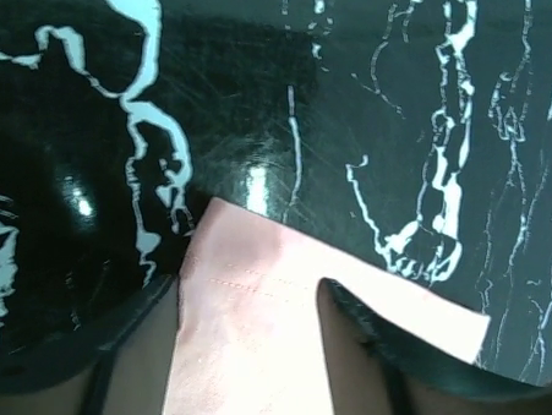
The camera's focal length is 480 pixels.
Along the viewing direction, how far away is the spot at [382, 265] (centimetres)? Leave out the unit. 20.1
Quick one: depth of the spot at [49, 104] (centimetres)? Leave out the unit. 11.8
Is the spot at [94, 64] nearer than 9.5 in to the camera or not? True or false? true
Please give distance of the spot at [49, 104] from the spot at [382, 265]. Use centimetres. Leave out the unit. 14.0
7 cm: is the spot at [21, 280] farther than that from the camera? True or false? true
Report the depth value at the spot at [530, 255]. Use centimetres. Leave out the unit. 26.6
